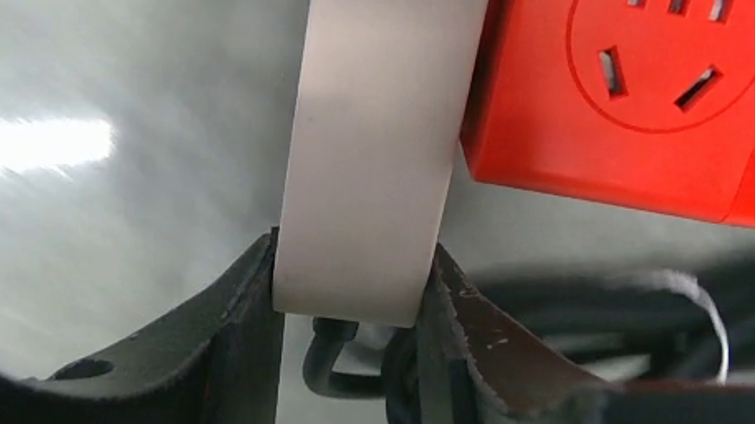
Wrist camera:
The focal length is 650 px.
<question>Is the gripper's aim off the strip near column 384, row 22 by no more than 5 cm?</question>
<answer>No.</answer>
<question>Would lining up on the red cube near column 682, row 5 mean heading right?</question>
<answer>Yes.</answer>
